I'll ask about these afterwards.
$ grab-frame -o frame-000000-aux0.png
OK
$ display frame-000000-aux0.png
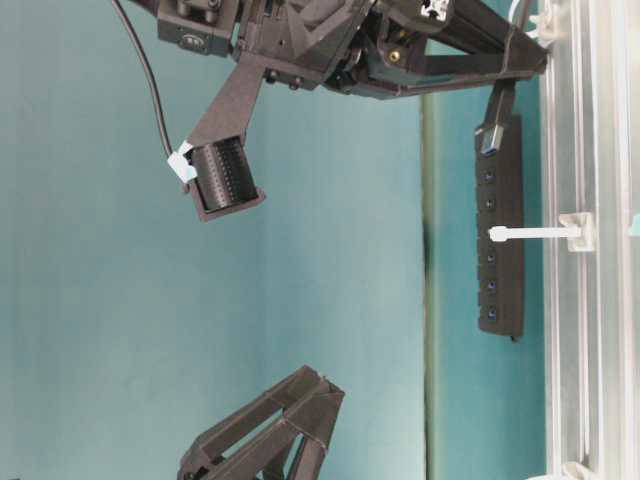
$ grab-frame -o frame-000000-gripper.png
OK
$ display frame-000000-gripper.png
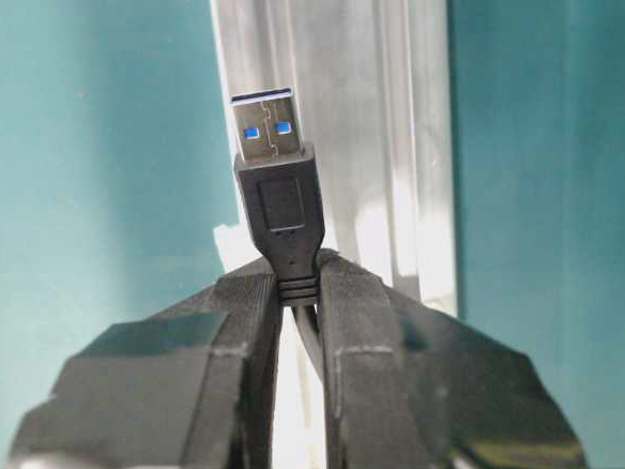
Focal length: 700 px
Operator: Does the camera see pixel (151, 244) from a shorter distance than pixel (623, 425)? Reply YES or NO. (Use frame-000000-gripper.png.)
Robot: YES.
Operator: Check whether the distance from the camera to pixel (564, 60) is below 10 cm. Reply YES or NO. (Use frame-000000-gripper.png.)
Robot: NO.
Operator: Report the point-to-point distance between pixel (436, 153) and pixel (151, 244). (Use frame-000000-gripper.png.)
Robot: 9.3 cm.
